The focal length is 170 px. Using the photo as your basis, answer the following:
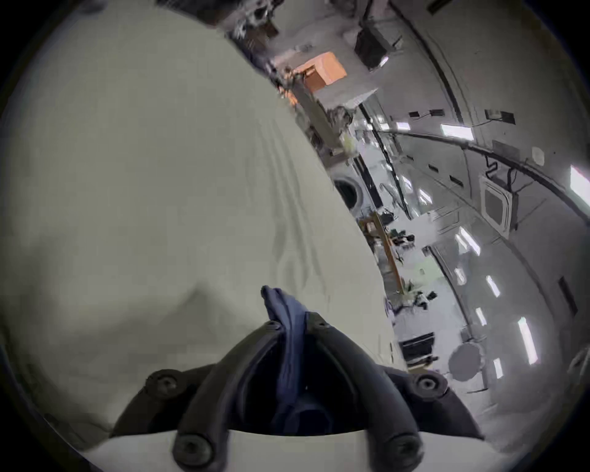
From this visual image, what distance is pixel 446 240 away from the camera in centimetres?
584.9

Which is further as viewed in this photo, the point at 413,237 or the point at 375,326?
the point at 413,237

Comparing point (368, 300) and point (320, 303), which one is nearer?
point (320, 303)

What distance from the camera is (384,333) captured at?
2.394ft

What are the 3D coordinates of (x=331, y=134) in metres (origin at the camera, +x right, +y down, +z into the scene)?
(0.327, -0.920, 1.385)

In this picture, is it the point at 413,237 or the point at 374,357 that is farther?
the point at 413,237

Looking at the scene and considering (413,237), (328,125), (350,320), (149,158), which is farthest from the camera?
(413,237)

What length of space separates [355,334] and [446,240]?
8.469m

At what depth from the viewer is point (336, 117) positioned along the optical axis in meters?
1.418

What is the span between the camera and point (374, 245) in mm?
4627

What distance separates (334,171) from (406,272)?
516.3cm

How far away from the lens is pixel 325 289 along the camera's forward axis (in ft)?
1.130

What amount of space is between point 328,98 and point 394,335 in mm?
6600

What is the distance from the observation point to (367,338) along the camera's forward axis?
0.465 m

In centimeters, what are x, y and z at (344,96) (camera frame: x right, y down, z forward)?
(166.6, -479.5, 460.0)

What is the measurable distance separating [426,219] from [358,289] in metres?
7.566

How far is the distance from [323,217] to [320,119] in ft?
4.237

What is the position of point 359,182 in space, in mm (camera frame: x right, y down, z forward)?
(607, -507, 1526)

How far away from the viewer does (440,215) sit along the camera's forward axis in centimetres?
554.7

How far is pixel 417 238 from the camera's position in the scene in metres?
6.132

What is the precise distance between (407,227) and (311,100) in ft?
22.800

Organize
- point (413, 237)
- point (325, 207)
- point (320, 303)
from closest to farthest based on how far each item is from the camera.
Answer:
point (320, 303)
point (325, 207)
point (413, 237)

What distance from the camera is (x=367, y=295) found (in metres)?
0.670
